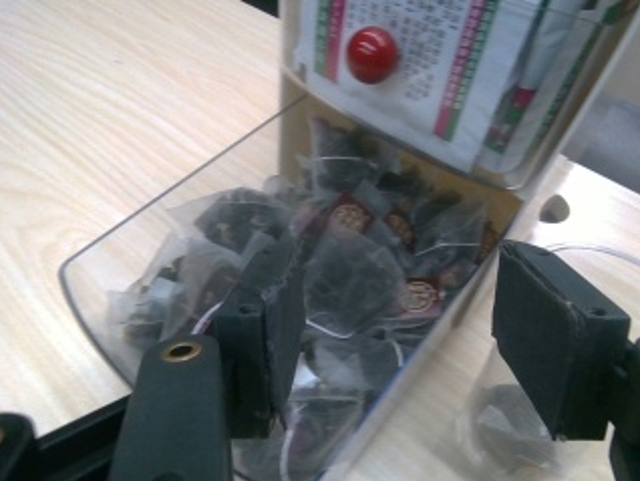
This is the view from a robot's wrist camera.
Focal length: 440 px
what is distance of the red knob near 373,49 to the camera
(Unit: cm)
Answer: ~13.6 centimetres
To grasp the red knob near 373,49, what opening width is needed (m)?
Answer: ~0.016 metres
